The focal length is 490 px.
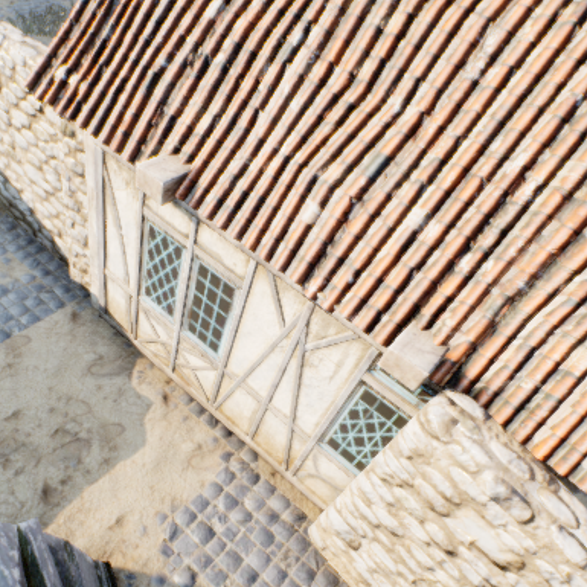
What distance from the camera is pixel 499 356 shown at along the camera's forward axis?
416cm

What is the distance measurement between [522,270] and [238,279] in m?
2.53

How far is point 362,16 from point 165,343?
425 centimetres

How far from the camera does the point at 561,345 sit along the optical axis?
4032 millimetres

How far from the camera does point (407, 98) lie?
4681 mm

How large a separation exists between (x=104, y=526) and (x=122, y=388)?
77.7 inches

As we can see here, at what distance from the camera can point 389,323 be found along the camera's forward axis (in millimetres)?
4306

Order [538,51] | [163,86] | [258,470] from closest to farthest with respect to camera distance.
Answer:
[538,51] < [163,86] < [258,470]

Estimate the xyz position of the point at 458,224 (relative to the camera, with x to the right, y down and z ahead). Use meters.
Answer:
(1.33, -0.52, 4.42)

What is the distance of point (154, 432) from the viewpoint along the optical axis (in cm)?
620

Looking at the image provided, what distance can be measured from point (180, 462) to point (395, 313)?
3507 millimetres

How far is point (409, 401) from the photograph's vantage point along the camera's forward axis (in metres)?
4.53

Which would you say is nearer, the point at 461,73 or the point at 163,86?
the point at 461,73

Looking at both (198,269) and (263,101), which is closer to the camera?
(263,101)

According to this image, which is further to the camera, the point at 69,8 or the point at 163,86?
the point at 69,8

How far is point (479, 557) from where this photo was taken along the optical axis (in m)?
3.96

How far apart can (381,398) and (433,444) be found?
2.85 ft

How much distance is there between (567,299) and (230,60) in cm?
375

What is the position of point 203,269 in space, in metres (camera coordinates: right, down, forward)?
(-1.01, -0.24, 5.39)

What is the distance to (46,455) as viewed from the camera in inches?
218

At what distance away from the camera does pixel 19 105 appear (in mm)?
6540

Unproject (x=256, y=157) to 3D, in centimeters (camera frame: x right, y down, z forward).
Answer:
(-39, -125, 491)

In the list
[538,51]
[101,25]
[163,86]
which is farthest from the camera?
[101,25]
